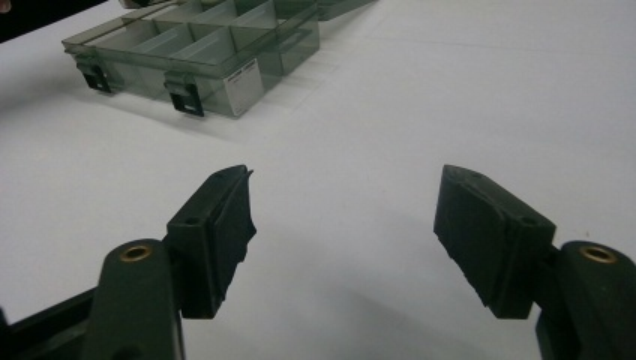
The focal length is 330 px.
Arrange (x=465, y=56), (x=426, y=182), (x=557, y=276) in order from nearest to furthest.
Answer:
1. (x=557, y=276)
2. (x=426, y=182)
3. (x=465, y=56)

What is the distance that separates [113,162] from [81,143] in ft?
0.153

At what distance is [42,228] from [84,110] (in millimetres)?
137

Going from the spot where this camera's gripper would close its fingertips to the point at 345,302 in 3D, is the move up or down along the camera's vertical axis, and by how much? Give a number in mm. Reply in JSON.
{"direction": "down", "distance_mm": 42}

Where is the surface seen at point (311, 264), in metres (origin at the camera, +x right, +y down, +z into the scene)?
(-0.003, 0.037, 0.144)

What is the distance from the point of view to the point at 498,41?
0.894ft

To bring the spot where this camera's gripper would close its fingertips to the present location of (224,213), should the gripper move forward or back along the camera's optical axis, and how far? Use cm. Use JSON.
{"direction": "back", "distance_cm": 3.6}

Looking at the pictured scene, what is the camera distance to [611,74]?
21.9cm

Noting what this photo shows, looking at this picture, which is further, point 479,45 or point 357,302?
point 479,45

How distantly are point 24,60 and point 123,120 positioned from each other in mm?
248

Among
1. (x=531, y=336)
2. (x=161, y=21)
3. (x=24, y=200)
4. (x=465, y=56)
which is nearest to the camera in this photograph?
(x=531, y=336)

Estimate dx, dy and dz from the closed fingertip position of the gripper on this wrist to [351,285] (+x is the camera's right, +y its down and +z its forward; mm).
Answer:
(5, 37, 22)

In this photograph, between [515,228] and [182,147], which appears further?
[182,147]

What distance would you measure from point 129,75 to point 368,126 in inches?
7.85

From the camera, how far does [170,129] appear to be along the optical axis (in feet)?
0.776

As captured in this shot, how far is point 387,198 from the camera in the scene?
16.5 cm

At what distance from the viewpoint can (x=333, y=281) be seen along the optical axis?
13.7 cm

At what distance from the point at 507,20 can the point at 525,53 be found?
0.070 metres

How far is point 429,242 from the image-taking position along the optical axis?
14.5 cm

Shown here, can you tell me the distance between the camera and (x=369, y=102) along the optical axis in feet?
0.753

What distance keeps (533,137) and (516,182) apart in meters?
0.041

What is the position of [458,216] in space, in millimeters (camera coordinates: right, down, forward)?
(38, 10, 89)

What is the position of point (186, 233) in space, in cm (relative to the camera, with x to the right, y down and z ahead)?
(-2.7, 1.1, 6.8)

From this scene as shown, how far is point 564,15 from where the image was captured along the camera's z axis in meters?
0.291

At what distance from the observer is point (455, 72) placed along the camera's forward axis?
245 mm

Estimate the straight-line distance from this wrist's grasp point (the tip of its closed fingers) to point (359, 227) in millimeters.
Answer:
47

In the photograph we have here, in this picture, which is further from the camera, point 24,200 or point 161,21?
point 161,21
